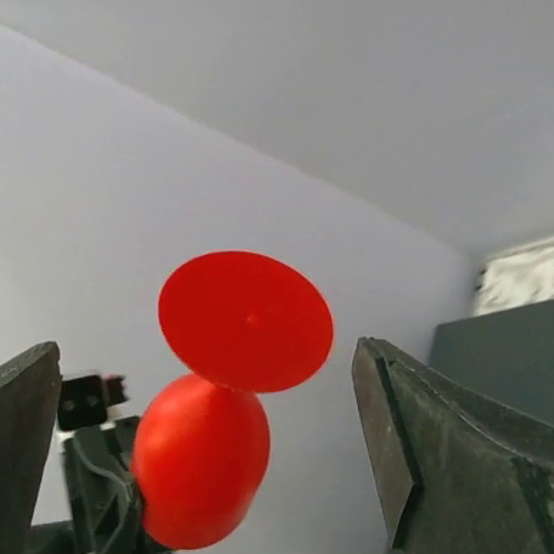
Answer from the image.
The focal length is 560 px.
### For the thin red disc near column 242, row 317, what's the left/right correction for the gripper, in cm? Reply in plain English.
I need to move sideways to line up with the thin red disc near column 242, row 317, and the move is 1.0 centimeters right.

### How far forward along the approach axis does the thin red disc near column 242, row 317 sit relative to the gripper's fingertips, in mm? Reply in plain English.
Along the gripper's pointing direction, the thin red disc near column 242, row 317 lies ahead of the fingertips by 55 millimeters.

